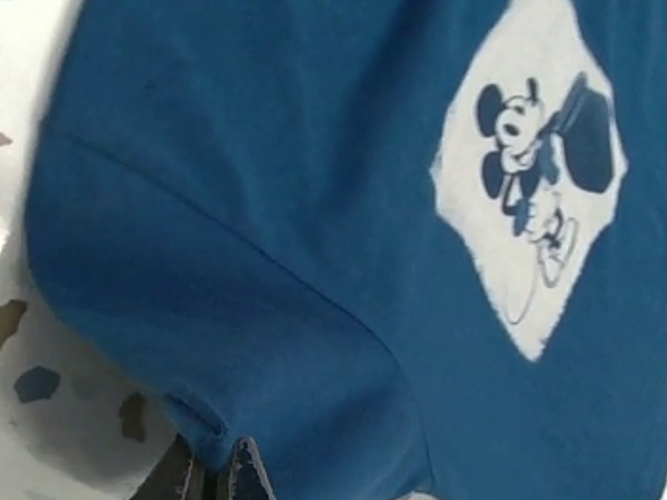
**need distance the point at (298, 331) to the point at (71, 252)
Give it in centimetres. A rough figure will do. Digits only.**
10

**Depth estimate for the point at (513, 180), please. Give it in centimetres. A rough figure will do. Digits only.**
43

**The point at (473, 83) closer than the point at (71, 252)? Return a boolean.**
false

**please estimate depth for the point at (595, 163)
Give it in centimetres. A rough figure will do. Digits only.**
50

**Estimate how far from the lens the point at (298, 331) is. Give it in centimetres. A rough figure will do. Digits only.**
29

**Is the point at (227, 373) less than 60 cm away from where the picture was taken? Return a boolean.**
true

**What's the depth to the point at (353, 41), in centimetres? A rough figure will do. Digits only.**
33

